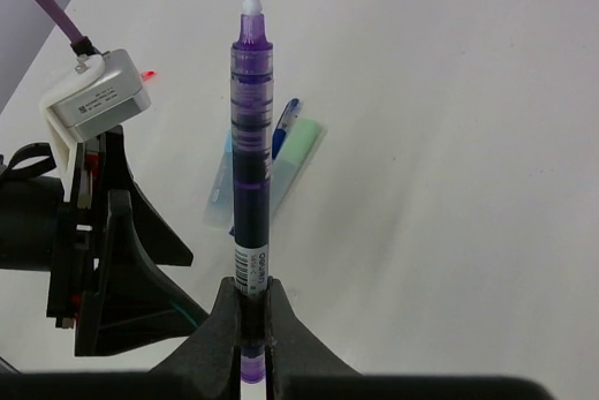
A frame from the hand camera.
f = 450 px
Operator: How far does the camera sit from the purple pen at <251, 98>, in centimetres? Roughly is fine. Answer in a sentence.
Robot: The purple pen at <251, 98> lies at roughly 10 centimetres from the camera.
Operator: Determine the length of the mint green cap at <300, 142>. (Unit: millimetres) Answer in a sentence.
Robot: Tip to tip, the mint green cap at <300, 142> measures about 47 millimetres.
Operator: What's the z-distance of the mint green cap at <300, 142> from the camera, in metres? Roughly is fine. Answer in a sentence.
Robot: The mint green cap at <300, 142> has a depth from the camera of 0.42 metres.
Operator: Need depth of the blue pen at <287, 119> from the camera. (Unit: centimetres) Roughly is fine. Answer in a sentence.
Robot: Looking through the camera, the blue pen at <287, 119> is about 44 centimetres away.
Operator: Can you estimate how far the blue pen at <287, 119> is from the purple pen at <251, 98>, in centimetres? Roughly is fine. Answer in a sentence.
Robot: Taking depth into account, the purple pen at <251, 98> and the blue pen at <287, 119> are 35 centimetres apart.
